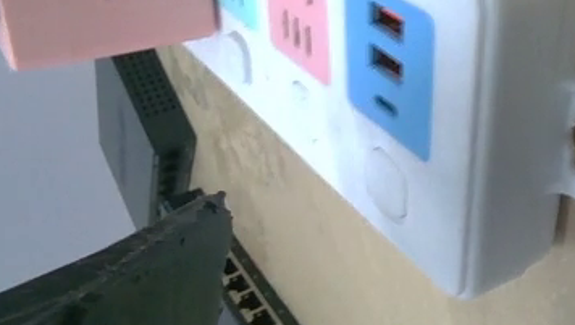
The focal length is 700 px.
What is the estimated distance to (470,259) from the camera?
14.4 cm

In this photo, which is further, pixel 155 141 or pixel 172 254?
pixel 155 141

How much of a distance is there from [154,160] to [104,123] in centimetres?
11.8

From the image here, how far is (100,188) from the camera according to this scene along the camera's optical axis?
2.184 ft

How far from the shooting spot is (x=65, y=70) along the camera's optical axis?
0.642 meters

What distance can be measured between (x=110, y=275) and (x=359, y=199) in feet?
0.281

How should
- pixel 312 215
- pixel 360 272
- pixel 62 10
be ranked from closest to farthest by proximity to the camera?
pixel 62 10, pixel 360 272, pixel 312 215

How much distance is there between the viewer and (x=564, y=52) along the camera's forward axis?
0.127 metres

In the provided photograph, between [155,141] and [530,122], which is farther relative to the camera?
[155,141]

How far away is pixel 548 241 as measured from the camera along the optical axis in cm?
15.4

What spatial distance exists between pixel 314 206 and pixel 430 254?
0.144 metres

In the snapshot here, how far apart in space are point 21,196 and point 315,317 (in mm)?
380

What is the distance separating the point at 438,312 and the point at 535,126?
11.2 cm

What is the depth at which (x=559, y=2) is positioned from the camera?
121mm

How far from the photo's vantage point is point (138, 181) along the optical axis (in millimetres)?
486

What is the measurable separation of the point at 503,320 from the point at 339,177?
63mm

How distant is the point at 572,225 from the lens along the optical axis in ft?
0.506

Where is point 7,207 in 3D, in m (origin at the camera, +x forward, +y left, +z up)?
(0.639, 0.221, -0.035)

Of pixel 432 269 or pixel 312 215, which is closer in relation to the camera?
pixel 432 269

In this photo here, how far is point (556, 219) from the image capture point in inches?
6.26

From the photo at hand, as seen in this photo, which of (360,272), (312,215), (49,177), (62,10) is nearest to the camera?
(62,10)

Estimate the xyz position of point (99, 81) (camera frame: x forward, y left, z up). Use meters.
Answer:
(0.495, 0.119, 0.054)

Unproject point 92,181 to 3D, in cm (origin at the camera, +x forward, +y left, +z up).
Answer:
(66.2, 16.2, -1.5)
